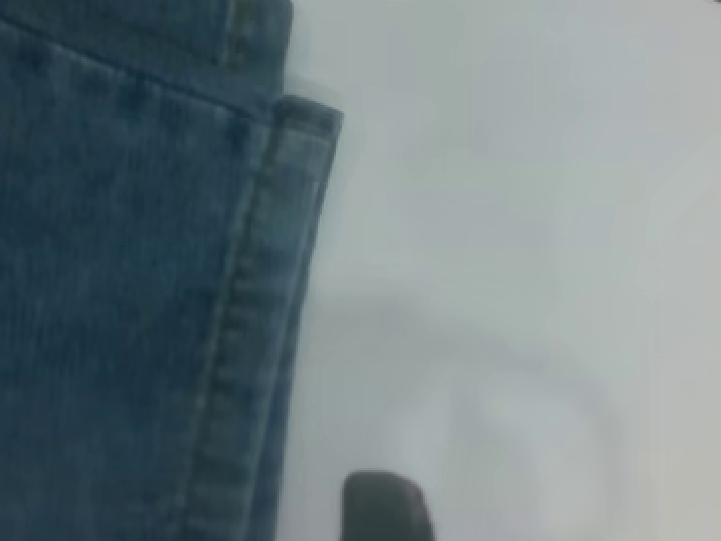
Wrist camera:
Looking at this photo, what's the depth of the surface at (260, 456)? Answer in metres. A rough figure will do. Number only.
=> 0.39
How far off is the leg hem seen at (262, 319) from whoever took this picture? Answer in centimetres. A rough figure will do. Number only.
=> 40
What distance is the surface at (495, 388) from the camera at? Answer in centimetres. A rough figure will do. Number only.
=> 42
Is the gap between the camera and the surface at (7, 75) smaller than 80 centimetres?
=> yes
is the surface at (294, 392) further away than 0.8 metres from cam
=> no
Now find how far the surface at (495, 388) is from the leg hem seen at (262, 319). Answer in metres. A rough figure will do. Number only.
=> 0.08
